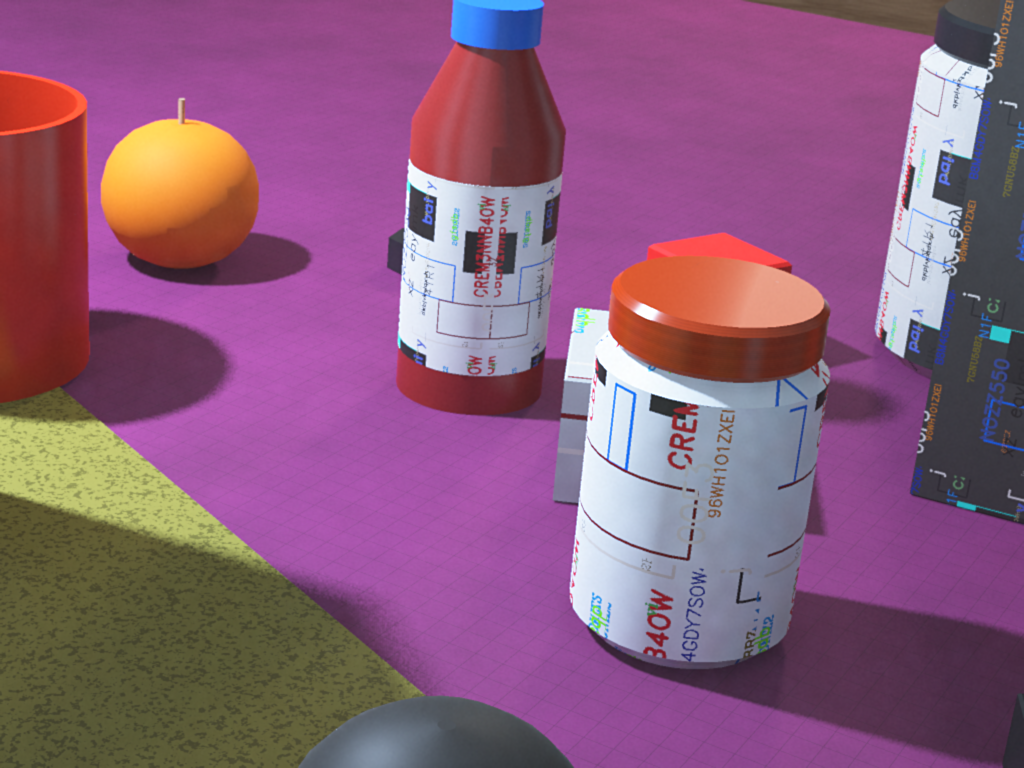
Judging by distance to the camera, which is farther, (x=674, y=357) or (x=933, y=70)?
(x=933, y=70)

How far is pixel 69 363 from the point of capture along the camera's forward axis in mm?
632

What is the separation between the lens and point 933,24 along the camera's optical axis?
322.5 centimetres

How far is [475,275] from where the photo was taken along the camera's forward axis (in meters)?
0.620

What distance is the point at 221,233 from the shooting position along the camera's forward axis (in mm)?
730

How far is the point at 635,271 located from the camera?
48.9cm

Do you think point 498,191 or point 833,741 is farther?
point 498,191

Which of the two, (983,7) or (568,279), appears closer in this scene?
(983,7)

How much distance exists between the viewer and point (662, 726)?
47.0cm

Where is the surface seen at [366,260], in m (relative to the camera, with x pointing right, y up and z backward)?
(-0.062, 0.052, -0.779)

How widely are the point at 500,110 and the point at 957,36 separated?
0.592 ft

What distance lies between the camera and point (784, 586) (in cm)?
49.4

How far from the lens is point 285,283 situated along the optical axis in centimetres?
74.5

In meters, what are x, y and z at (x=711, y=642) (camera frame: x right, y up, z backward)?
(0.053, -0.069, -0.487)

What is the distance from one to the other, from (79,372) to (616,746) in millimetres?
270

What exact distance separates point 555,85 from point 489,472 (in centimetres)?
53.4

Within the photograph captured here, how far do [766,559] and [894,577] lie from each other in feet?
0.288
